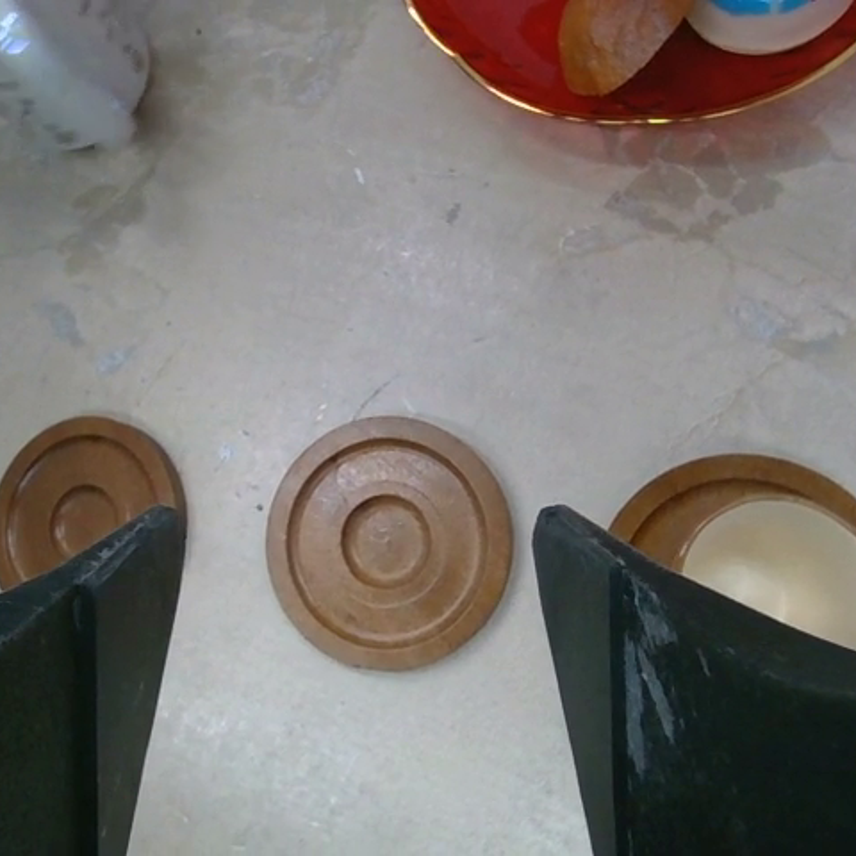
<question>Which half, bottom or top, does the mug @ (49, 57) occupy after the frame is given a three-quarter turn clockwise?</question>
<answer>Bottom.</answer>
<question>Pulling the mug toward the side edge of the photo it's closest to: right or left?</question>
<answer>Left.</answer>
